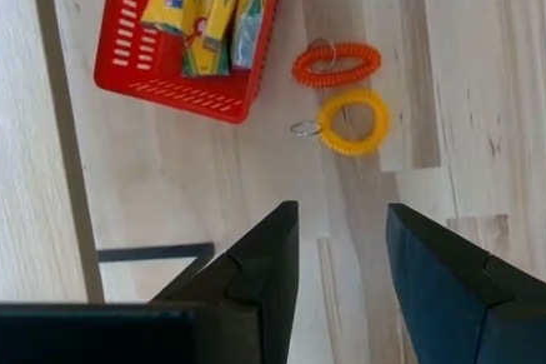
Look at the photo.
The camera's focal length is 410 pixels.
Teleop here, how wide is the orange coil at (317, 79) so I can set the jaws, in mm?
It's about 28mm across.
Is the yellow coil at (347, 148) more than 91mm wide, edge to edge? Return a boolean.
false
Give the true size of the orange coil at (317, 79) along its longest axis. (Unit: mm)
65mm, roughly.
